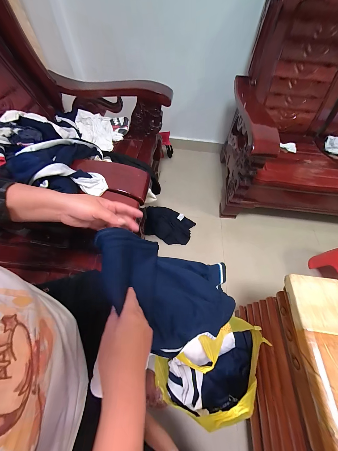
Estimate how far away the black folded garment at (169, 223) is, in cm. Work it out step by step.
Opposite edges: (145, 216), (190, 237)
Actual size ≈ 29.5 cm
Size in the image = √((190 − 145)² + (237 − 216)²) = 50 px
Focal length ≈ 170 px
Depth = focal length × actual size / size in the image = 170 × 29.5 / 50 = 100.3 cm
